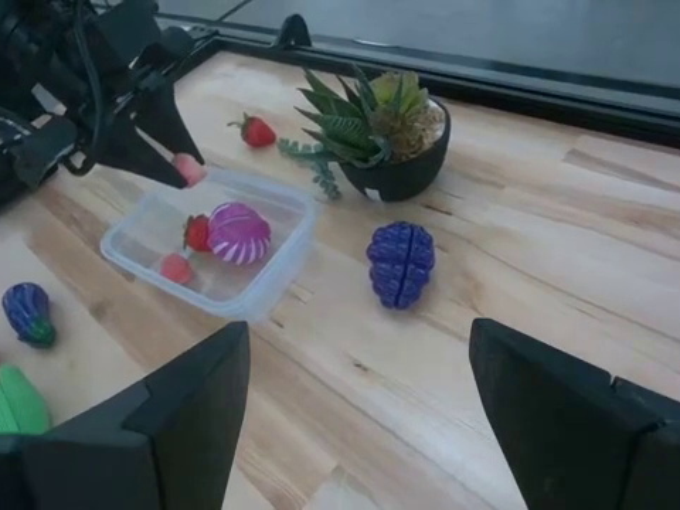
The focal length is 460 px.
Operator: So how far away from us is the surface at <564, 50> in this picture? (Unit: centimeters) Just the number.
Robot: 185.3
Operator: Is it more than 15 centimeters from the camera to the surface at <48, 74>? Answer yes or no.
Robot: yes
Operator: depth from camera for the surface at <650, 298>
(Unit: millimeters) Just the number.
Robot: 309
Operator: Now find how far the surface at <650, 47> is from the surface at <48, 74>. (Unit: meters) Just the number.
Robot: 2.081
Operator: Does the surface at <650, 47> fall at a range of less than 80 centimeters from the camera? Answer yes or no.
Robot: no
